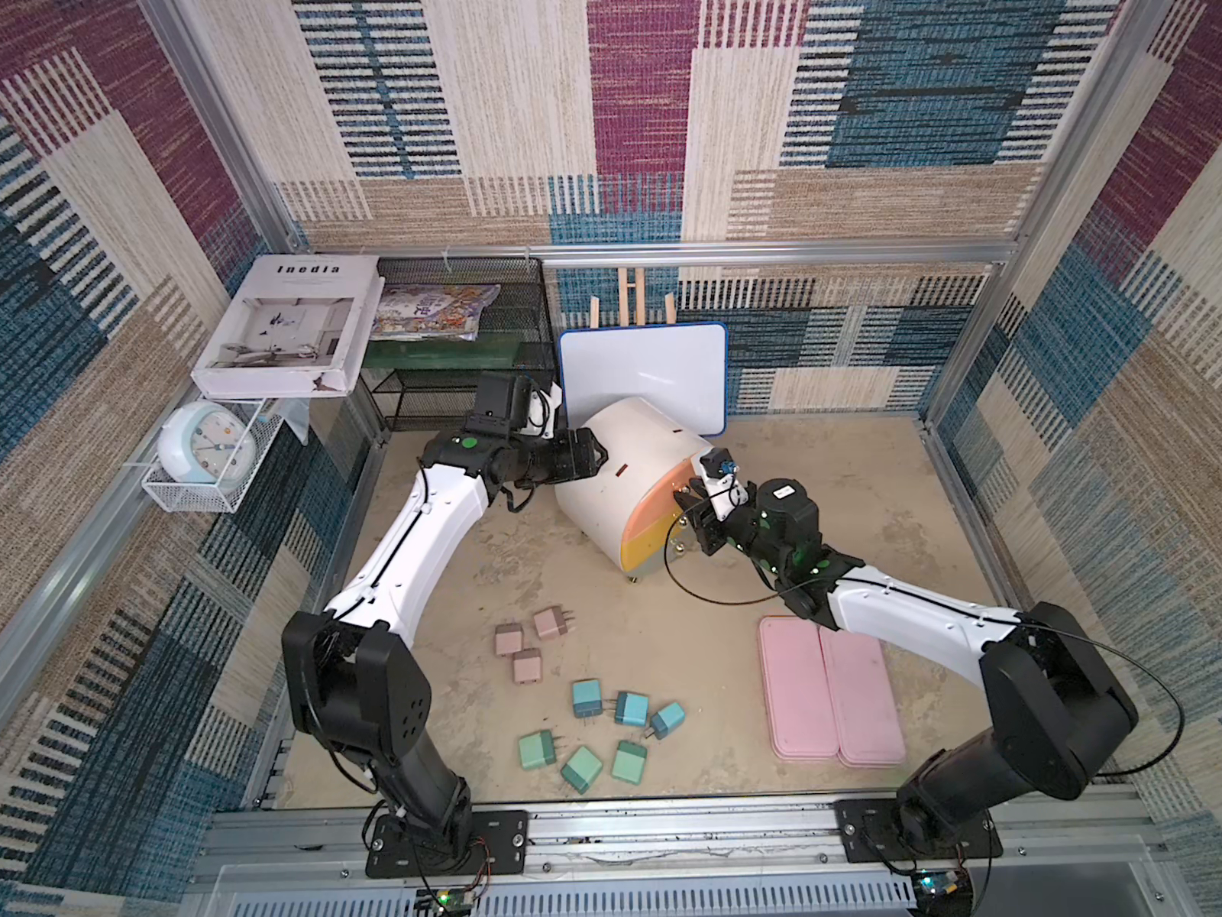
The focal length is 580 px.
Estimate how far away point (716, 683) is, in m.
0.88
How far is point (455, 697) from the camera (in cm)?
87.7
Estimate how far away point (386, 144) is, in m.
0.83
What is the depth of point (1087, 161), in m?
0.84
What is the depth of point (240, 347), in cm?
73.0
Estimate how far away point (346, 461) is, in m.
1.16
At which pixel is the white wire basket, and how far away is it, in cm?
(163, 487), 64.0 cm
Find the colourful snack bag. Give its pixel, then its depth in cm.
(405, 311), 85.7 cm
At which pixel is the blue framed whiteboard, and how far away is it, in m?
(682, 371), 1.070 m
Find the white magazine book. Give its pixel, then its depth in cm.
(287, 326), 76.1 cm
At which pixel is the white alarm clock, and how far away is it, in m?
(198, 442), 0.657 m
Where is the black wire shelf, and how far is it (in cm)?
(415, 385), 117.8 cm
